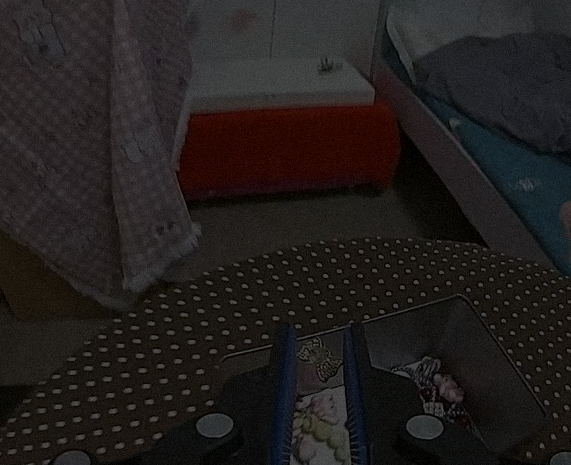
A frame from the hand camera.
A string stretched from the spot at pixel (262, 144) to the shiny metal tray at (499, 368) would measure 1.2 m.
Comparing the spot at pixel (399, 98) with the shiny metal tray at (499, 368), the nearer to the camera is the shiny metal tray at (499, 368).
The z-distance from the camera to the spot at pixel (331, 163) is 1.5 m.
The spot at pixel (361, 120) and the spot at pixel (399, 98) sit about 0.2 m from each other.
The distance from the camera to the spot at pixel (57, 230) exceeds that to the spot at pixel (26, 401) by 0.7 m.
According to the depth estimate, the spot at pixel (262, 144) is 1.4 m from the camera.
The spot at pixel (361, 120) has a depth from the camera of 1.4 m.
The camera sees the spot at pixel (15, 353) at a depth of 1.0 m.
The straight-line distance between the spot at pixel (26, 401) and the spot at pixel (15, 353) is 1.0 m.
